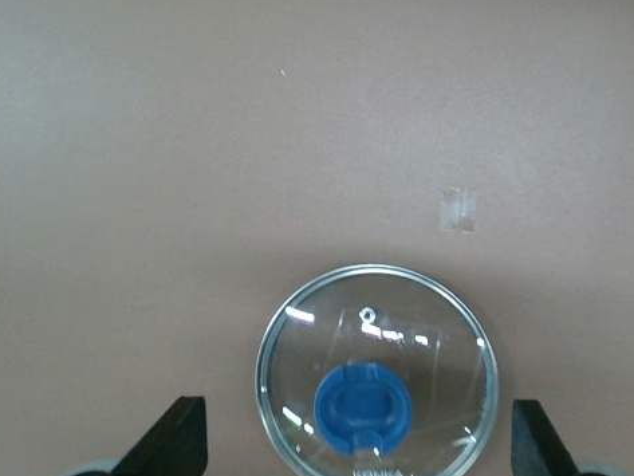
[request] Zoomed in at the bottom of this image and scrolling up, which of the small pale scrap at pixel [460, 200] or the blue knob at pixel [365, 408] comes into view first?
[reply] the blue knob
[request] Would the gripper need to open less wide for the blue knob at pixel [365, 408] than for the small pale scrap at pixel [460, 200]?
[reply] no
